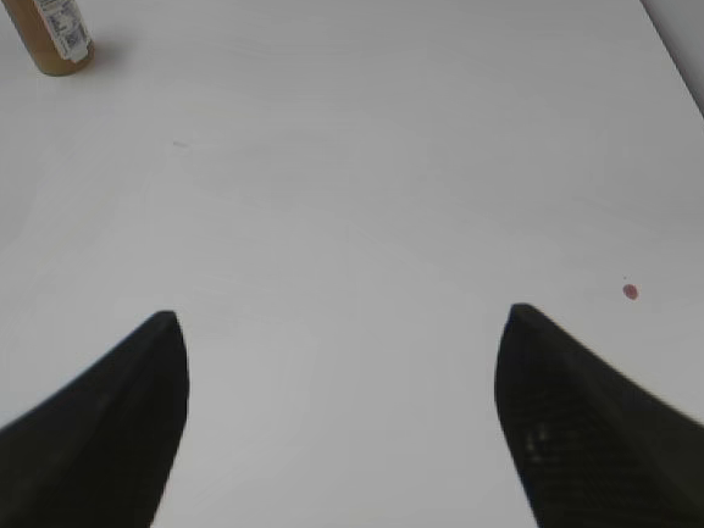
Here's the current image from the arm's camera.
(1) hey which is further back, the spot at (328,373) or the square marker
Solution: not in the image
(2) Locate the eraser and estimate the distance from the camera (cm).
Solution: not visible
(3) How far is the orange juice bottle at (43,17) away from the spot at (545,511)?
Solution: 49.7 centimeters
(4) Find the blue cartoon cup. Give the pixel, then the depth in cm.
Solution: not found
